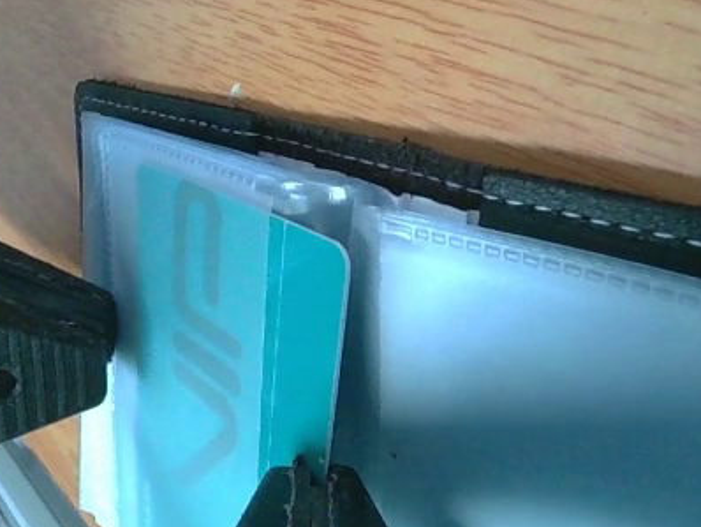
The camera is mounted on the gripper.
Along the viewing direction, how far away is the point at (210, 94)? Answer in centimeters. 11.4 centimeters
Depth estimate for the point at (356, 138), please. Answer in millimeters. 94 millimeters
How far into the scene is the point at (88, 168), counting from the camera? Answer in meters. 0.133 meters
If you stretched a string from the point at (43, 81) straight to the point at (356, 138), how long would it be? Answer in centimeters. 9.7 centimeters
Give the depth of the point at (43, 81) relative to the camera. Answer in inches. 6.1 inches
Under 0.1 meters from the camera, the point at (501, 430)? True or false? true
